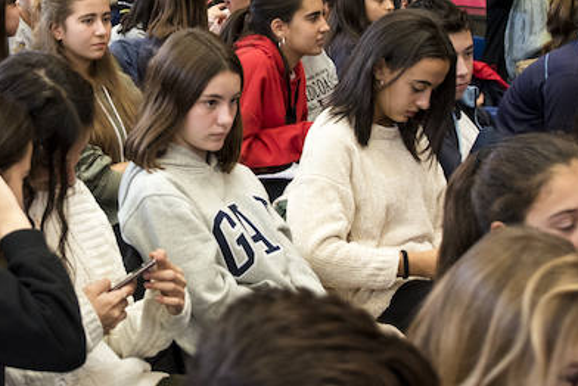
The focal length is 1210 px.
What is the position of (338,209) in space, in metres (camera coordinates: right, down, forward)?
(0.12, 0.04, 3.12)

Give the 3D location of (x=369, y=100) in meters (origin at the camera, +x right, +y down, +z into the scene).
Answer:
(0.21, -0.24, 3.21)

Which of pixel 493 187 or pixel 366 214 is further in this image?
pixel 366 214

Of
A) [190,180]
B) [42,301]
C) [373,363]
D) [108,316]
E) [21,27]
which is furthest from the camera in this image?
[21,27]

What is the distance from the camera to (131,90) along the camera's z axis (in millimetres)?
4077

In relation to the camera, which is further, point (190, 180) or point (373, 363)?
point (190, 180)

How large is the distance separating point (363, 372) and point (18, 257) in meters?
0.80

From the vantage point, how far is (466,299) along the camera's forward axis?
1.60 meters

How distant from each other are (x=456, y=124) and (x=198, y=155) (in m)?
1.36

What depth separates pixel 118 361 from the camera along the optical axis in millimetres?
2494

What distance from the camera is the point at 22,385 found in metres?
2.29

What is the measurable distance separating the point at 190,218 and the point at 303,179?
1.62 feet

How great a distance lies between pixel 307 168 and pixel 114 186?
2.12 ft

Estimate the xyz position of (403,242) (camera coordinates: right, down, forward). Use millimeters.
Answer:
(298, 129, 3261)

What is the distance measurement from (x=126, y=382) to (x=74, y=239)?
35cm

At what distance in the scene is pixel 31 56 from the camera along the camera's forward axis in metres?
2.46

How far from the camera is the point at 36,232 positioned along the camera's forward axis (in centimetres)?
194

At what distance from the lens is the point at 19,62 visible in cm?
239

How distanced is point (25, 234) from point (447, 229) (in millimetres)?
895

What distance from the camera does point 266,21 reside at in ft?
14.0

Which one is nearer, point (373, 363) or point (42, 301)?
point (373, 363)

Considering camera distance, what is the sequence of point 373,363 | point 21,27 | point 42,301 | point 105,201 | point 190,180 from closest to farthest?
point 373,363 → point 42,301 → point 190,180 → point 105,201 → point 21,27

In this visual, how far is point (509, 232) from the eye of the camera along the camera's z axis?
5.53 ft
